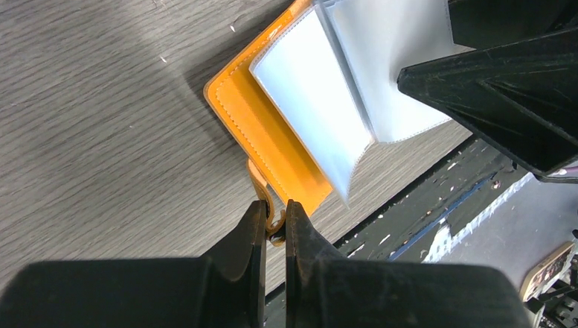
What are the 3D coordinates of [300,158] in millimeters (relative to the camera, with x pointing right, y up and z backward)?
(6, 3, -168)

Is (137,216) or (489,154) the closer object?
(137,216)

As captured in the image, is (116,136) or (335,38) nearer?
(116,136)

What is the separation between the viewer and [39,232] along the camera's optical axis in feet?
0.448

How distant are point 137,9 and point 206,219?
0.109 metres

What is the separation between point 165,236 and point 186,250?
1.6cm

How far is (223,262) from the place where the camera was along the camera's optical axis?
0.076 meters

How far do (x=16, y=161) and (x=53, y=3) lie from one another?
6.2cm

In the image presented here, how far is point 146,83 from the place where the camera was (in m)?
0.137

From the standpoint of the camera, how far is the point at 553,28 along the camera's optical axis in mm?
168

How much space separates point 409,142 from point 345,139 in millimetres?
92

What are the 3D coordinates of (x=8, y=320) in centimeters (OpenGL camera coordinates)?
(-2.6, -1.5, -2.9)

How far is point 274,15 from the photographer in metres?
0.155

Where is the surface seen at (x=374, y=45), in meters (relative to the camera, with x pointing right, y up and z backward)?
(0.043, 0.060, -0.163)

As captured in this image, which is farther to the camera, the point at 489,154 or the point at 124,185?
the point at 489,154

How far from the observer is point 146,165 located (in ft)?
0.494

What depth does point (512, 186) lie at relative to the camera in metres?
0.383

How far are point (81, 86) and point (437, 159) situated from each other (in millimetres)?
265

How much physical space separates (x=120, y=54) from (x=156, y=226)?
0.086 metres

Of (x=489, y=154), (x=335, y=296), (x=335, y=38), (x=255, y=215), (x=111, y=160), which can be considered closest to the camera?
(x=335, y=296)

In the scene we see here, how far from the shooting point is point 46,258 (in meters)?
0.142

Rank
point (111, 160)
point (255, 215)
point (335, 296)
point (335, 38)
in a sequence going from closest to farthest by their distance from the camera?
point (335, 296) → point (255, 215) → point (111, 160) → point (335, 38)

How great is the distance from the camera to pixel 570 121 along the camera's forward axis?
0.447 feet
